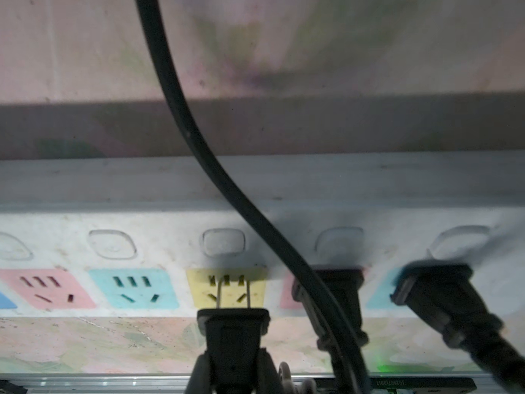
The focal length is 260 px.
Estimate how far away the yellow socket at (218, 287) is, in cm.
10.6
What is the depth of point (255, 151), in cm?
10.4
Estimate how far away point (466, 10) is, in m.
0.072
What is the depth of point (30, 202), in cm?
8.4
